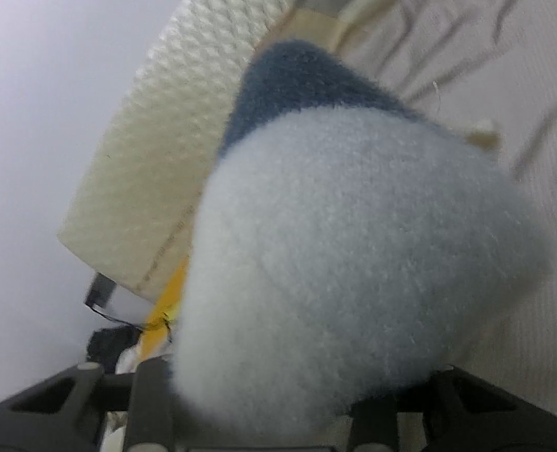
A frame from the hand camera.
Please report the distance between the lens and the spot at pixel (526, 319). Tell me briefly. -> The estimated depth of the spot at pixel (526, 319) from the camera is 19.4 centimetres.
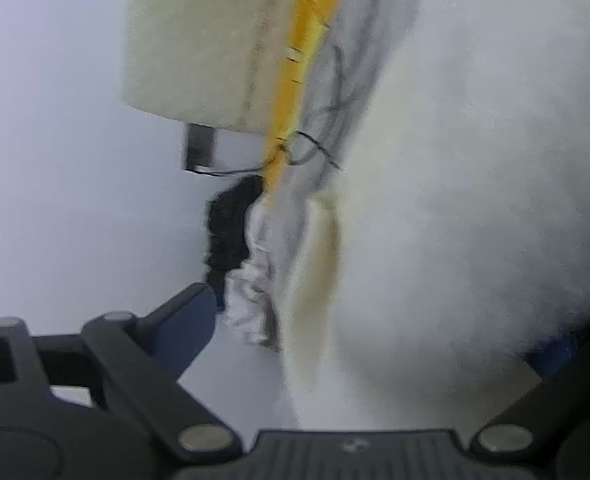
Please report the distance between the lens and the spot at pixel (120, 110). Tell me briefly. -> The estimated depth of the spot at pixel (120, 110) from the camera is 144.8 centimetres.
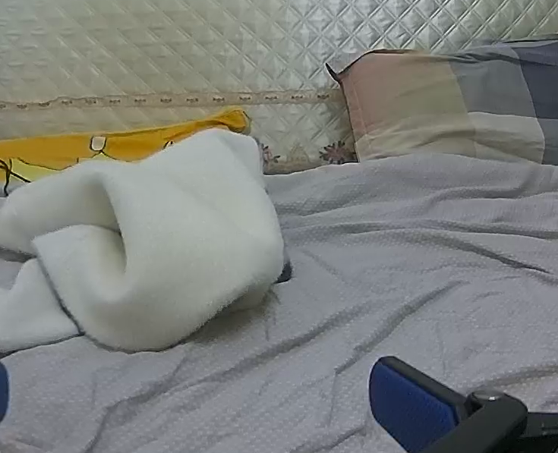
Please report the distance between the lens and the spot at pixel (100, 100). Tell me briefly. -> The estimated depth of the spot at pixel (100, 100) from the camera is 122.2 centimetres.
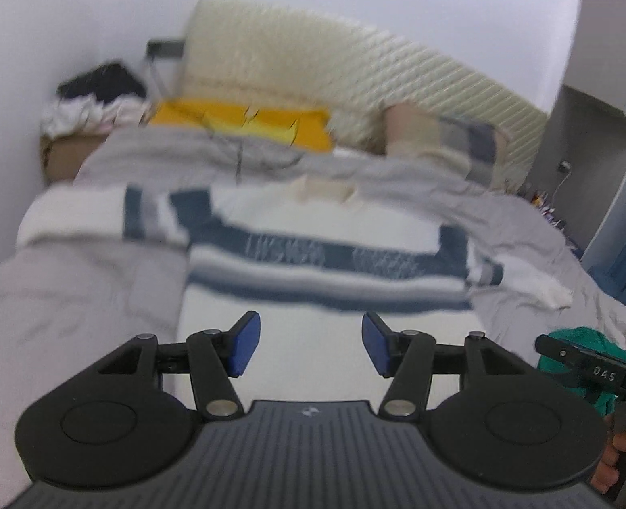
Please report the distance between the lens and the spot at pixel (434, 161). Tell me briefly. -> The estimated depth of the spot at pixel (434, 161) from the camera is 109.8 centimetres.
